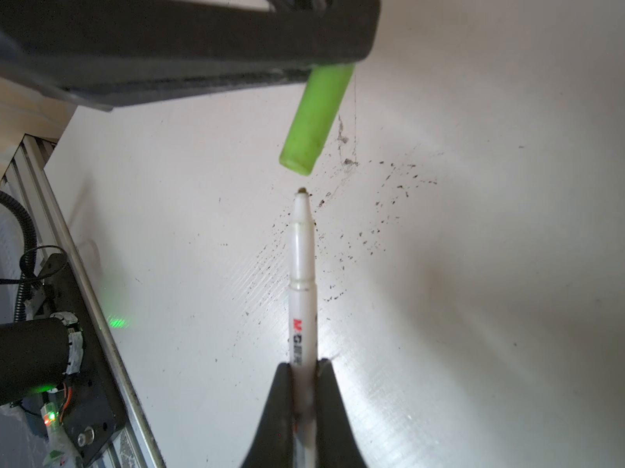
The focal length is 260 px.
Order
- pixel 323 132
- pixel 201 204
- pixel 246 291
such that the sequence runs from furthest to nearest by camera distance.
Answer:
1. pixel 201 204
2. pixel 246 291
3. pixel 323 132

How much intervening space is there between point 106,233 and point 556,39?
0.370 meters

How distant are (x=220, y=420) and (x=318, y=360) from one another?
0.143 meters

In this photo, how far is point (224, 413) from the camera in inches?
7.33

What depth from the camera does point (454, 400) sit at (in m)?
0.140

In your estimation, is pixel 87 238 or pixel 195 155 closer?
pixel 195 155

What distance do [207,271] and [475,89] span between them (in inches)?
8.26

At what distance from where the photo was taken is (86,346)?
23.9 centimetres

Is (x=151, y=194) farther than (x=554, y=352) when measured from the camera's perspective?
Yes

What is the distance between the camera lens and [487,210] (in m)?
0.144

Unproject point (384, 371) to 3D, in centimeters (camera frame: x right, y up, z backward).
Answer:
(4.0, -7.3, -15.3)

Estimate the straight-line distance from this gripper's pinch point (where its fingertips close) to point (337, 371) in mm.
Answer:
74

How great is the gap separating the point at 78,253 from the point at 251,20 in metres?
0.335

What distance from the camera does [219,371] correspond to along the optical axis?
19.1 cm

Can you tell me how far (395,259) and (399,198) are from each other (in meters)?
0.034

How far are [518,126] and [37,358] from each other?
38.3cm

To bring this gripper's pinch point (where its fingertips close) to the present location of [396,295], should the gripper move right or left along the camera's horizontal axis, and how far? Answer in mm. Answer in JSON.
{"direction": "right", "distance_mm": 53}

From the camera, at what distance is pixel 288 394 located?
78 mm

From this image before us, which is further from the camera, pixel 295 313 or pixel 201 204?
pixel 201 204

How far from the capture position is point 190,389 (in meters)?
0.199

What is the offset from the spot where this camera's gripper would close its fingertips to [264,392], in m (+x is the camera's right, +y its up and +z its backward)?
(-0.028, -0.051, -0.081)

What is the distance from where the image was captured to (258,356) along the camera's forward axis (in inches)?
7.14

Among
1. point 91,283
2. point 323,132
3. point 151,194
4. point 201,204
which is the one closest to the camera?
point 323,132

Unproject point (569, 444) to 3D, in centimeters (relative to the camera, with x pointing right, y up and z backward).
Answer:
(11.3, -8.7, -12.4)

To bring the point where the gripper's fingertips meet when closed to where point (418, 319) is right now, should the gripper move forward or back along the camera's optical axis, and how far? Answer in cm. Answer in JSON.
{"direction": "forward", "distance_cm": 5.4}

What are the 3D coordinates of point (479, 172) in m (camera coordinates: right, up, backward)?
(0.090, 0.031, -0.147)

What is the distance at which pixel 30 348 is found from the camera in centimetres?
21.1
